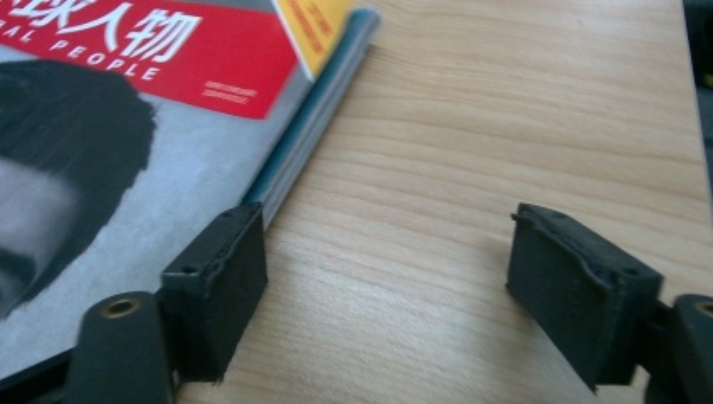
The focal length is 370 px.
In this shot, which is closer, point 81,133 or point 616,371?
point 616,371

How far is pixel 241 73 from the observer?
0.127m

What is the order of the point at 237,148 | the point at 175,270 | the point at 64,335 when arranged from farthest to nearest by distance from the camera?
1. the point at 237,148
2. the point at 64,335
3. the point at 175,270

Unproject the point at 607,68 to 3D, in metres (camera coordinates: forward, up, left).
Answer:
(0.142, 0.052, -0.099)

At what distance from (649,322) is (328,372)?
0.248 ft

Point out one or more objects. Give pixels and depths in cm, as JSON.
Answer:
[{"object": "magazine", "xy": [126, 127], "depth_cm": 11.2}]

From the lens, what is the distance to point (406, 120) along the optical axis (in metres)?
0.137

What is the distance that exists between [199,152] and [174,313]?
0.055m

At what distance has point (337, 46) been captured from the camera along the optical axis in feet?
0.489

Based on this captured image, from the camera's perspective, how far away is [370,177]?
0.130 m

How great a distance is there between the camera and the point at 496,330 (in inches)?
4.15

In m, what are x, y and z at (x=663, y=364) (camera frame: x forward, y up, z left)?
(0.061, -0.027, -0.051)

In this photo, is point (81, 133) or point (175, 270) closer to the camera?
point (175, 270)

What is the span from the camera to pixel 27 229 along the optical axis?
0.096 meters

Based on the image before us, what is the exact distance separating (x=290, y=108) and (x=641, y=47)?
142 mm

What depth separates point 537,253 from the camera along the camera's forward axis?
0.081 meters

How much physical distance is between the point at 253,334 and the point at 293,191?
0.049 metres

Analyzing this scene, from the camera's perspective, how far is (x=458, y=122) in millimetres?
138
